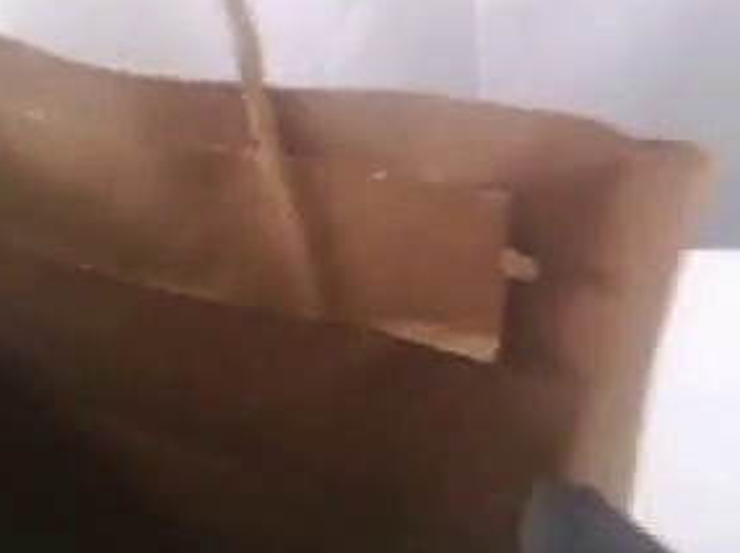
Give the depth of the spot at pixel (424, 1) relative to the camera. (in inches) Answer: That's 22.9 in.
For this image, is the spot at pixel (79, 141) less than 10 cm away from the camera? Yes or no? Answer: no
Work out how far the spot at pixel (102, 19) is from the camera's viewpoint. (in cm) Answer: Its depth is about 60.0 cm.
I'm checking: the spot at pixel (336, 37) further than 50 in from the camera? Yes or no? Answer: no
